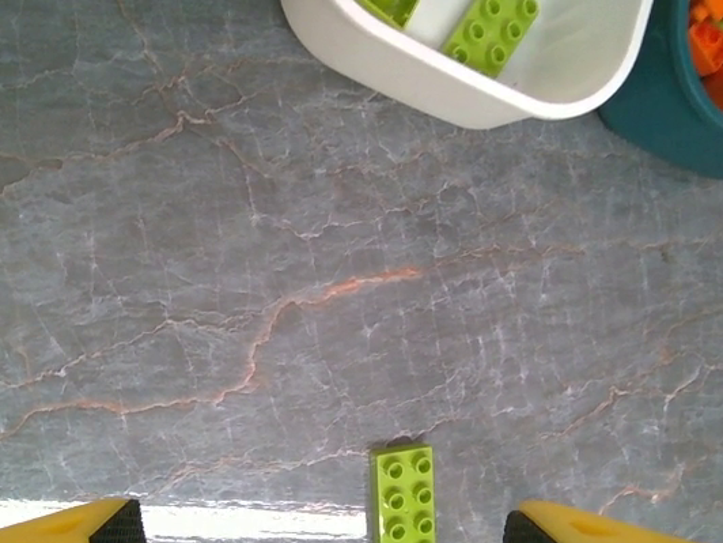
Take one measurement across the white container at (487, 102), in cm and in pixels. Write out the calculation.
Actual size: about 13.5 cm
Edge pixels: (325, 64), (633, 64)
Apparent size = 633 - 325 = 308 px
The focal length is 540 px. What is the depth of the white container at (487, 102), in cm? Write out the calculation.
Depth = focal length * actual size / apparent size = 540 * 13.5 / 308 = 23.7 cm
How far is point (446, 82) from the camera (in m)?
0.214
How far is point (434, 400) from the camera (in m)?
0.285
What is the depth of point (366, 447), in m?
0.274
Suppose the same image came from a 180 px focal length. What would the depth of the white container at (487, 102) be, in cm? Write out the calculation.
Depth = focal length * actual size / apparent size = 180 * 13.5 / 308 = 7.9 cm
